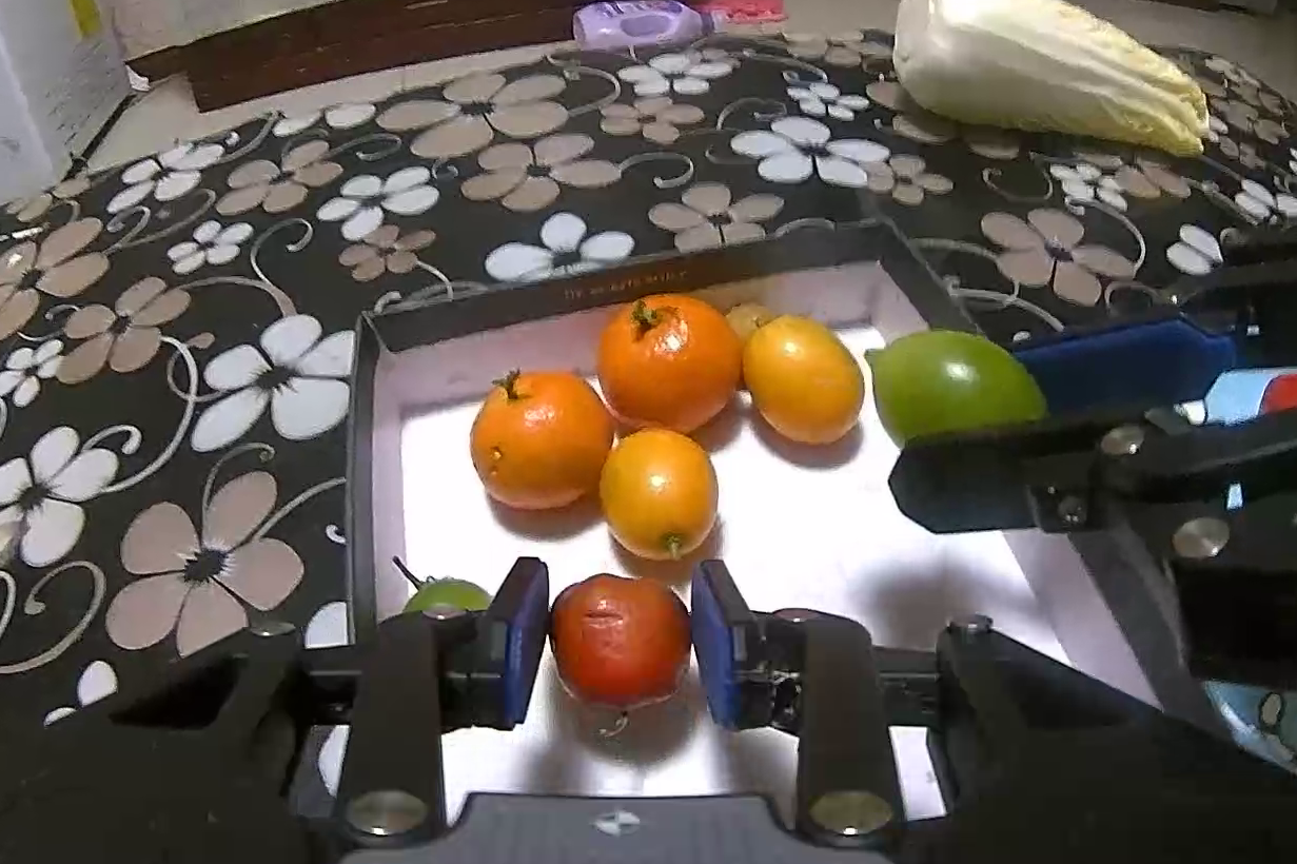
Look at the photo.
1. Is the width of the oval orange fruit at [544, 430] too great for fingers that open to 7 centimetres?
No.
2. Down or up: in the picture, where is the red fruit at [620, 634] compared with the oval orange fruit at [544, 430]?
Down.
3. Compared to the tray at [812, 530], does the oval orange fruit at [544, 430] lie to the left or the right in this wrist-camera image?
Left.
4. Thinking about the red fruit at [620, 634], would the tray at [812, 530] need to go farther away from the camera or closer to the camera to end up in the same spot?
Closer.
